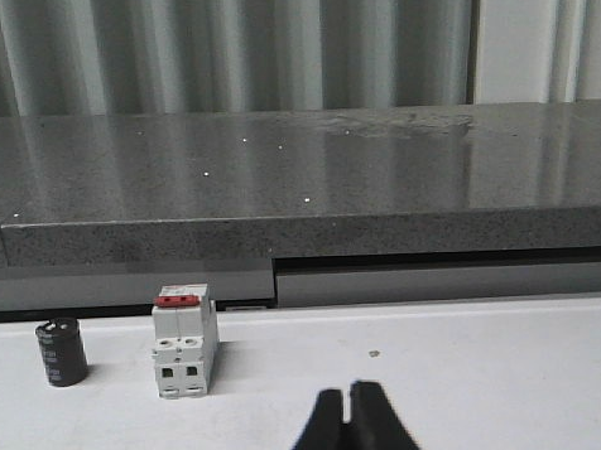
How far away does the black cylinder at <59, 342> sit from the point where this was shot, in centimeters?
46.5 cm
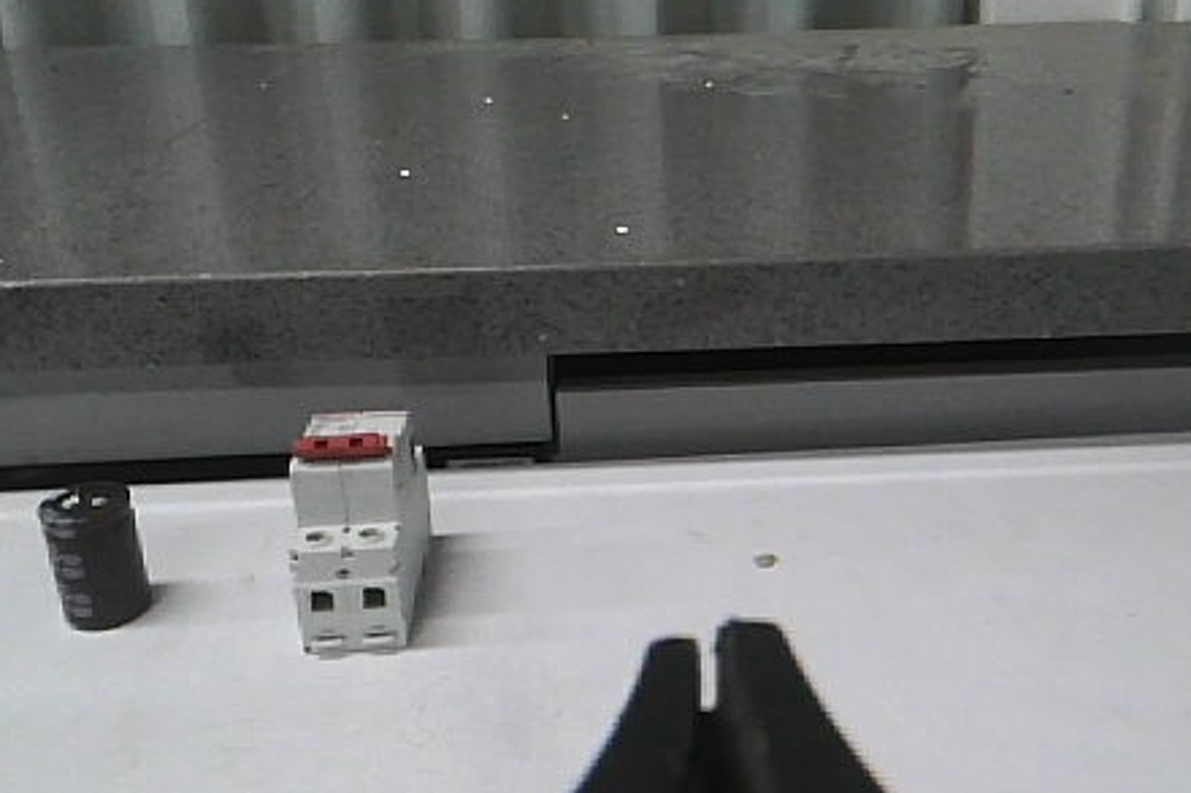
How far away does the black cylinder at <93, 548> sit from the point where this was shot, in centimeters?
46.6 cm
